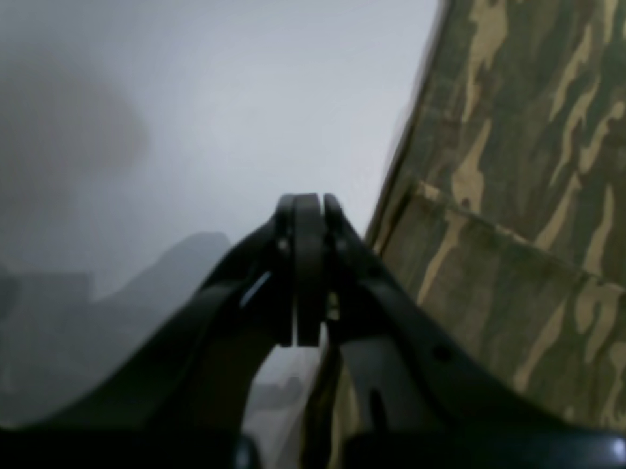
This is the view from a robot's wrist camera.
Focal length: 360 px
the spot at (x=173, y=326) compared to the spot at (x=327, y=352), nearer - The spot at (x=173, y=326)
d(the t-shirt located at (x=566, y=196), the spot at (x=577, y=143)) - 1.2 in
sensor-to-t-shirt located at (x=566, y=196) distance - 7.9 in
